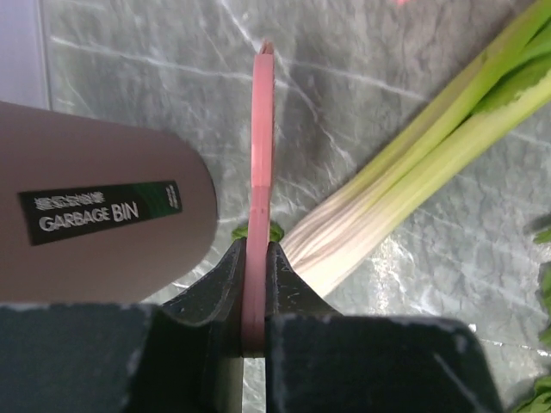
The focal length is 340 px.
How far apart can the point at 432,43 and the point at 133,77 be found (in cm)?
28.3

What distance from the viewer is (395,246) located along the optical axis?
268 millimetres

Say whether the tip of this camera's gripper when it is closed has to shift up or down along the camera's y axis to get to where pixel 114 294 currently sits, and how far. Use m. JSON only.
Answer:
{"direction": "down", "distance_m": 0.039}

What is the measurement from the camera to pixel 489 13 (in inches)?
8.76

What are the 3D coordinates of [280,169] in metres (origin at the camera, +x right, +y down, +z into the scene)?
(0.005, -0.034, 0.298)

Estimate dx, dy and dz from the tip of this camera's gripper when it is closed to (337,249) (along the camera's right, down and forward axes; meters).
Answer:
(0.051, 0.012, 0.096)

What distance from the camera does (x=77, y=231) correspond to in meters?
0.182

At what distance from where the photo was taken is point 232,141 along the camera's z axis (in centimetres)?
31.3

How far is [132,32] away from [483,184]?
352 mm

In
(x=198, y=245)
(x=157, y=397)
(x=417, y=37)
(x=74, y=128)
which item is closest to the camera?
(x=157, y=397)

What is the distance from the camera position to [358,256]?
240 millimetres

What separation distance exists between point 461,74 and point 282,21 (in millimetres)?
146

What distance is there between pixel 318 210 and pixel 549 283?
0.166m

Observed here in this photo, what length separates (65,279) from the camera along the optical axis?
0.578 ft

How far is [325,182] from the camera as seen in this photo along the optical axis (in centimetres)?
28.4

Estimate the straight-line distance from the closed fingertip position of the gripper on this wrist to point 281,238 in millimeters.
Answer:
154

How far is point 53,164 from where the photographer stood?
18.2 cm

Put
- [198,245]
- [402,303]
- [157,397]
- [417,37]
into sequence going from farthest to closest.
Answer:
[198,245]
[402,303]
[417,37]
[157,397]

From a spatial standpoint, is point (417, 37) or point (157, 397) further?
point (417, 37)

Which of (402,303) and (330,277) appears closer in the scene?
(330,277)

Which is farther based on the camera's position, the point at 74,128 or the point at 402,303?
the point at 402,303

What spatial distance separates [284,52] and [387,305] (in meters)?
0.228

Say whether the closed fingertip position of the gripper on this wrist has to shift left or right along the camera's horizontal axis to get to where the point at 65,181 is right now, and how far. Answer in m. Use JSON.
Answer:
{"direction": "left", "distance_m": 0.109}

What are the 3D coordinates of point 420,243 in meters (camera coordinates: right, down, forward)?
(0.113, 0.027, 0.261)

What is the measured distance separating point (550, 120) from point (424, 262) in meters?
0.126

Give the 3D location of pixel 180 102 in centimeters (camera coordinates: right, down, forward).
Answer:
(-9.2, -10.4, 33.0)

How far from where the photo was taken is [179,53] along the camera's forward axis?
12.70 inches
